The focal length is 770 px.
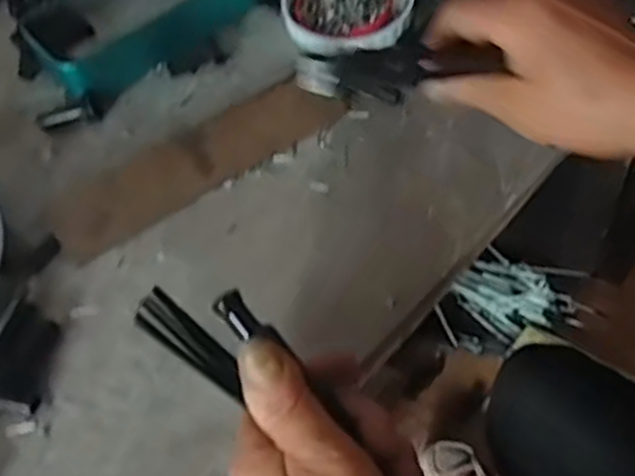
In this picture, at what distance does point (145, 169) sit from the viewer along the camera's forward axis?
450 mm

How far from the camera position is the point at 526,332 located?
3.912 feet

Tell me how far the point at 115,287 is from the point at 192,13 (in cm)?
20.0

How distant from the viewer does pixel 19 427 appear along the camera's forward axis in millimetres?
390

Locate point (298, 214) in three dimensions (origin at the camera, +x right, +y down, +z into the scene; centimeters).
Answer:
(-1.0, -1.4, 44.3)

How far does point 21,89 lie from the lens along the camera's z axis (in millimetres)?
536

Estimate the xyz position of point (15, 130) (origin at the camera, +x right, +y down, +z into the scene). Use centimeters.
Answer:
(-19.2, -6.9, 51.2)

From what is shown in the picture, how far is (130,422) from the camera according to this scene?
0.384 meters

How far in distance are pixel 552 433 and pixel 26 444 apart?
14.96 inches

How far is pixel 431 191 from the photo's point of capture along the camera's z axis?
439 mm

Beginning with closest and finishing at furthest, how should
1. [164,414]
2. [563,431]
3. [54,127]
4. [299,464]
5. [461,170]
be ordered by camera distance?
[299,464] < [164,414] < [461,170] < [54,127] < [563,431]

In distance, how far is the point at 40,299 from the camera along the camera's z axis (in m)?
0.429

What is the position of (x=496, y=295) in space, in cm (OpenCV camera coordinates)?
(28.5, 9.1, 119.9)

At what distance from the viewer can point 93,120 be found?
50.0 cm

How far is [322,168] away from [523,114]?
14.5 cm

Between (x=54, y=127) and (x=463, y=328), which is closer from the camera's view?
(x=54, y=127)

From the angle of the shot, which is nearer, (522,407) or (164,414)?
(164,414)

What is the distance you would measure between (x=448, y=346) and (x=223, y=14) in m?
0.802

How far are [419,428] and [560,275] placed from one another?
1.044 ft

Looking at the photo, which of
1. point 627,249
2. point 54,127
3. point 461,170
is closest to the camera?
point 461,170

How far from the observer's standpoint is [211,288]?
418 millimetres

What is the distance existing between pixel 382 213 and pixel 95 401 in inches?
7.11

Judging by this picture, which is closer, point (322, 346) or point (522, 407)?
point (322, 346)
